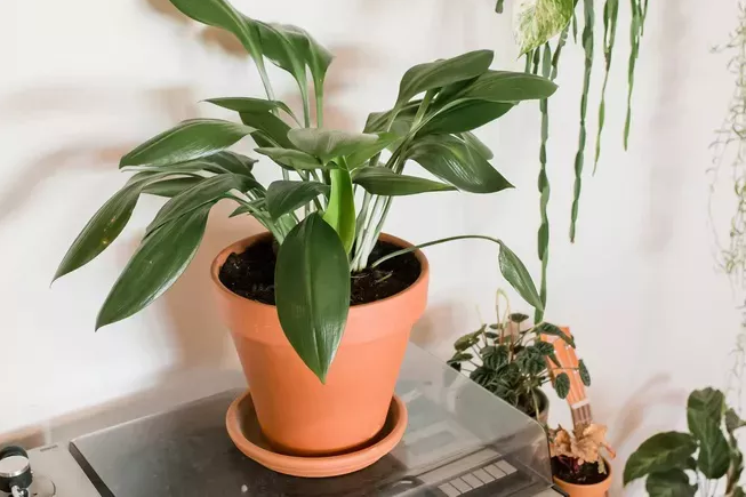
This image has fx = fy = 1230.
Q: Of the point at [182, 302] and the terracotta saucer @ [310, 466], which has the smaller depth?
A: It looks like the terracotta saucer @ [310, 466] is nearer.
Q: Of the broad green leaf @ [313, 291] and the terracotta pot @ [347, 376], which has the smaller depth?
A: It looks like the broad green leaf is nearer.
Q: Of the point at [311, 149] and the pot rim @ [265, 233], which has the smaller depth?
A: It looks like the point at [311, 149] is nearer.
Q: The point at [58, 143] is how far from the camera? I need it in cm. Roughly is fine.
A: About 118 centimetres.
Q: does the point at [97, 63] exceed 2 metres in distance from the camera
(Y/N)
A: N
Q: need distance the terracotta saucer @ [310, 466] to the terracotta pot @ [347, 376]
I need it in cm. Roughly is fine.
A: roughly 9 centimetres
